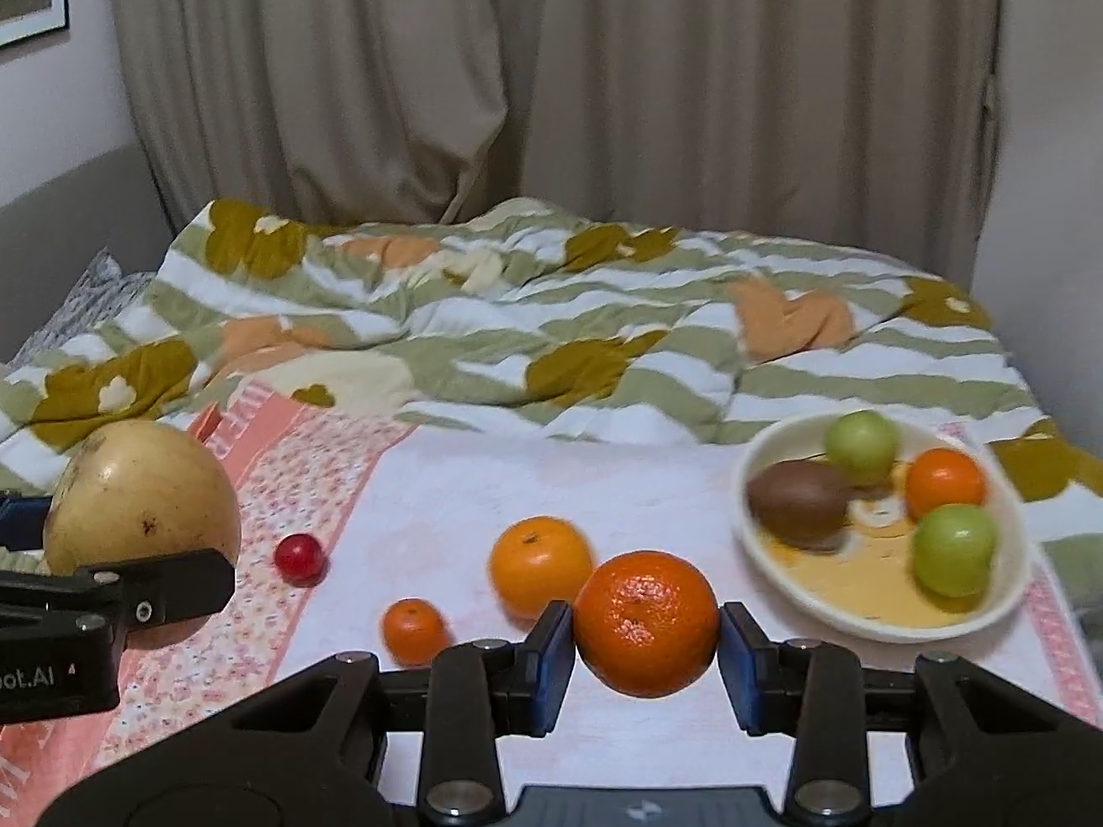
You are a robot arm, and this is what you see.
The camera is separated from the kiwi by 37 cm.
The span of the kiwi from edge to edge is 6 cm.
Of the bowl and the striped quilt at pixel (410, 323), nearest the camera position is the bowl.
